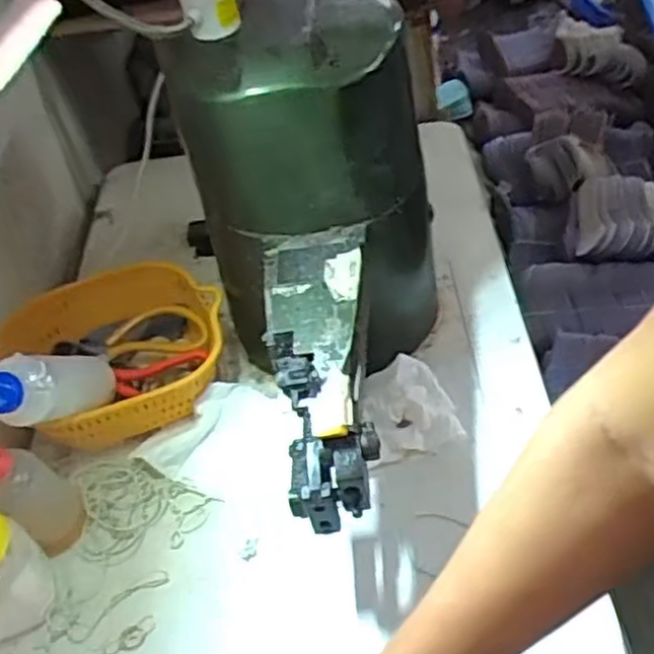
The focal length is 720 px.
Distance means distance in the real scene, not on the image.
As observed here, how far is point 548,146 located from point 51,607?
4.732 ft

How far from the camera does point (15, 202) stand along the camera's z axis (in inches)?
34.42

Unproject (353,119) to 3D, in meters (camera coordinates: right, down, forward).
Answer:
(0.022, -0.162, 0.585)

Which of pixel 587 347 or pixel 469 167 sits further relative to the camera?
pixel 587 347

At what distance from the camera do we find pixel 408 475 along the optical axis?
26.00 inches

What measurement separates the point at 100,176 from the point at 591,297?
3.075ft

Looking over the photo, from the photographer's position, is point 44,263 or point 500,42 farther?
point 500,42

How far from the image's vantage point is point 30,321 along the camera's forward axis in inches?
31.36

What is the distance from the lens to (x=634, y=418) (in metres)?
0.321

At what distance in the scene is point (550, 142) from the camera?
5.473ft

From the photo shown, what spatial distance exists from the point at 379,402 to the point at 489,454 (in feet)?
0.385

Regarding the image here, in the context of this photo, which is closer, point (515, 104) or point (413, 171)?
point (413, 171)

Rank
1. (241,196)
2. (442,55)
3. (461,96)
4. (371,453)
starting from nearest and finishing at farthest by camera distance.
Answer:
(371,453) → (241,196) → (461,96) → (442,55)

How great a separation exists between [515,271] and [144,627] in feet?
3.757

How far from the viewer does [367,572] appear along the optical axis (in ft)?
1.965

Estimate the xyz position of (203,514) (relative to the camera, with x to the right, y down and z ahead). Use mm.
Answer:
(-112, 172, 666)

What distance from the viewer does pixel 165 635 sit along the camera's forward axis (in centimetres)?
59.6

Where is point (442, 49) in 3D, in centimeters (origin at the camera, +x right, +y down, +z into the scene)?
(37.0, -87.1, 232.8)

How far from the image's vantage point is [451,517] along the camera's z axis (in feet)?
2.064

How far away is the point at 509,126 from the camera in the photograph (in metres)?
2.097

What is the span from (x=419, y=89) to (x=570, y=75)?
1.147 m

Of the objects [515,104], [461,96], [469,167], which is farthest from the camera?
[515,104]

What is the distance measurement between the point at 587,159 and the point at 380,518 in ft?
4.369
